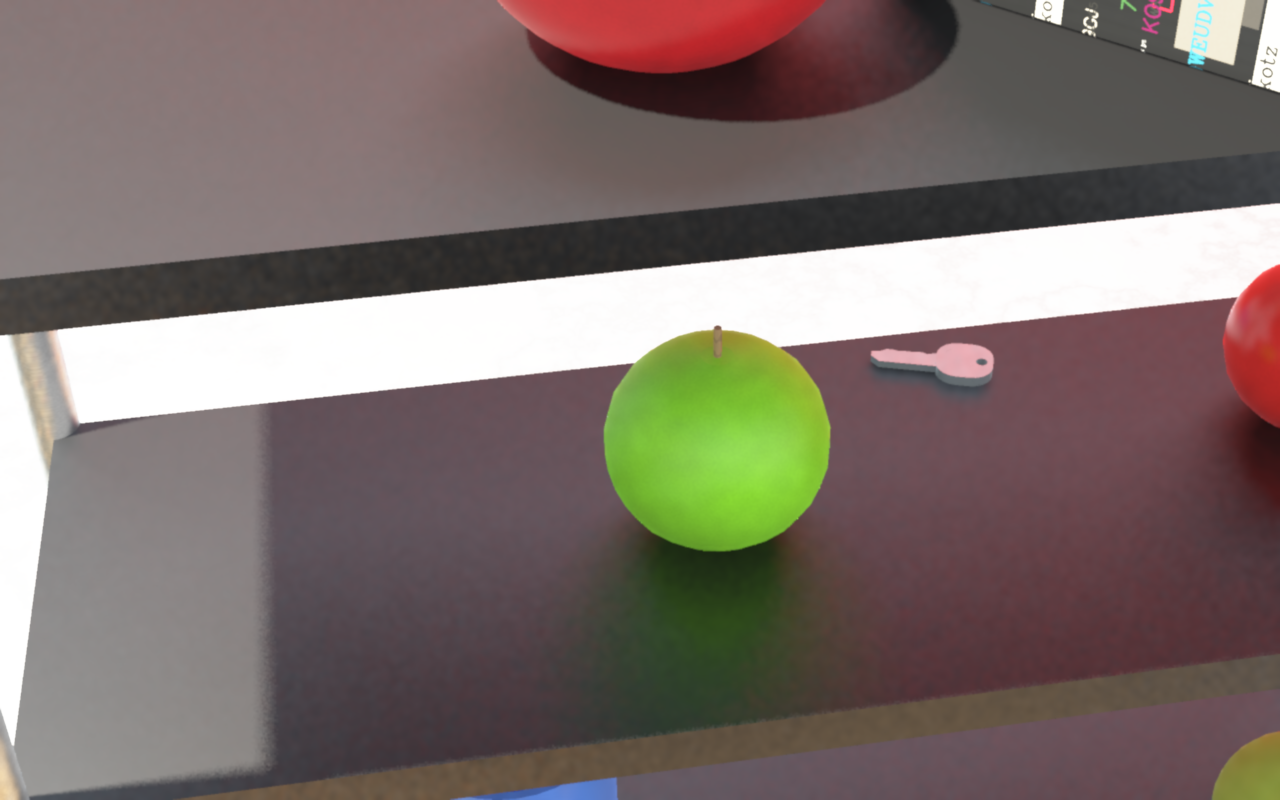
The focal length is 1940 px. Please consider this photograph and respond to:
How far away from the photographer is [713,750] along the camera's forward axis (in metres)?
0.546

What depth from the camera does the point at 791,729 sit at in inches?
21.51

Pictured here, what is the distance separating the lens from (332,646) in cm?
57.0

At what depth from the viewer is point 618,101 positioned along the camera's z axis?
1.569 feet

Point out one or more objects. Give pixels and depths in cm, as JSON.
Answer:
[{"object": "key", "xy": [943, 363], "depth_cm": 67.0}]

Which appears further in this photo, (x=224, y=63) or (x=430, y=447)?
(x=430, y=447)

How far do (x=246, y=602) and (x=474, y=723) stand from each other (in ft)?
0.290

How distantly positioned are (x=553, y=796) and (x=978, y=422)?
0.187 meters

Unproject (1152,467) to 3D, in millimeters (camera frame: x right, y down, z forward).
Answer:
(166, 22, 628)

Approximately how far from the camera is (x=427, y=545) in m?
0.605

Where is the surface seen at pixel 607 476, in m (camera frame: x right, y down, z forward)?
(-0.011, 0.025, 0.630)

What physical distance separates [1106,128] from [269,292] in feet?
0.660

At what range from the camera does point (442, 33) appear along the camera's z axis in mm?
510

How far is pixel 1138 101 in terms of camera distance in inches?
18.64

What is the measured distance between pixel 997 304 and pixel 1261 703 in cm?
163.8

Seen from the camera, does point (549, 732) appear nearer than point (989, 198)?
No

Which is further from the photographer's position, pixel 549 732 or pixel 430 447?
pixel 430 447

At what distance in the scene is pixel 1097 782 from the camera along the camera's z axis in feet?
2.443
